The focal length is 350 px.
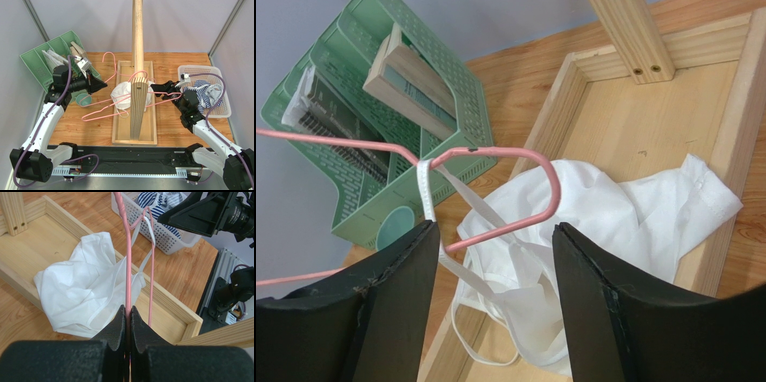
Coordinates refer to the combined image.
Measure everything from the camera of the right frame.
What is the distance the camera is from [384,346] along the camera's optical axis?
81mm

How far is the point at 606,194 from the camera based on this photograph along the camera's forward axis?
0.36m

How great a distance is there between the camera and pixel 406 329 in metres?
0.10

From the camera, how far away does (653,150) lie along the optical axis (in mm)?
390

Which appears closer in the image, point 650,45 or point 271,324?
point 271,324

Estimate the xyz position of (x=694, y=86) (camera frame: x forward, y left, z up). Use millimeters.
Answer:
(398, -205, 117)

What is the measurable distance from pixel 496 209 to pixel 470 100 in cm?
27.9

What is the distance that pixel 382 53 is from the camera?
562mm

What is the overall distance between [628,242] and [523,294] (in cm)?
11.5

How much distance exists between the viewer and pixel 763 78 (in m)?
0.33

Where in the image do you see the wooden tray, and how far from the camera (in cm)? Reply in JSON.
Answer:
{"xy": [750, 79], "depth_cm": 30.9}

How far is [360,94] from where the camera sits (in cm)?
63.4

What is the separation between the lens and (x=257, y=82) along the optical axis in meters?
0.66

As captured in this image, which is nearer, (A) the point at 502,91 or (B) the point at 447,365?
(B) the point at 447,365

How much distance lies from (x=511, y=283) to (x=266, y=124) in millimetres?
625

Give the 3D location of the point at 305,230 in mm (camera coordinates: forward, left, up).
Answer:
(738, 451, -88)

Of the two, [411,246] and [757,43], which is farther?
[757,43]

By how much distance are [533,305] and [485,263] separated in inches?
3.98
